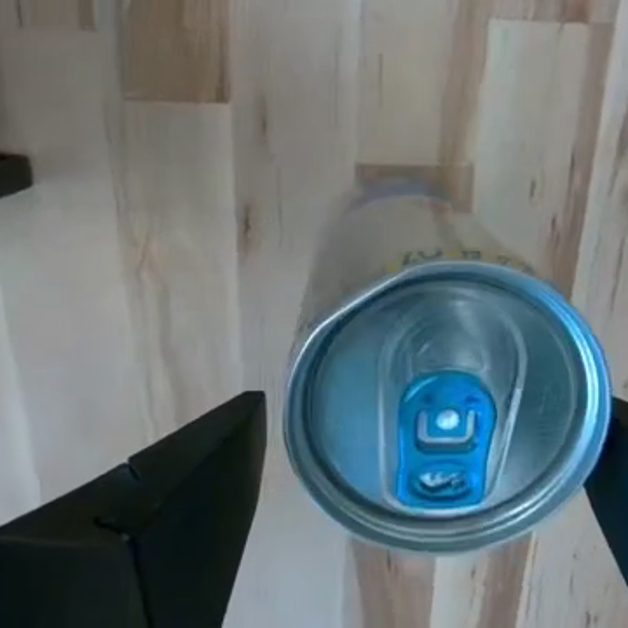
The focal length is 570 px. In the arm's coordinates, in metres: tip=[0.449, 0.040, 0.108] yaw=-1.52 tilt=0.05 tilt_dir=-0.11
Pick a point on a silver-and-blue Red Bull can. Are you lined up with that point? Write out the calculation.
Silver-and-blue Red Bull can: at (447, 419)
Where the gripper would land: (424, 417)
Gap right in the image ≈ 0.002 m
Gap up in the image ≈ 0.009 m
Image right, in the arm's axes = (cos(yaw), sin(yaw)) = (cos(-1.52), sin(-1.52)) = (0.051, -0.999)
Image up, in the arm's axes = (-sin(yaw), cos(yaw)) = (0.999, 0.051)
Move = gap right × image right + gap up × image up = 0.002 × (0.051, -0.999) + 0.009 × (0.999, 0.051) = (0.009, -0.002) m
Goal = tip + move = (0.449, 0.040) + (0.009, -0.002) = (0.458, 0.038) m
Length of the move = √(0.009² + (-0.002)²) = 0.009 m
Lined up (within 0.02 m)? 0.009 < 0.02, so yes
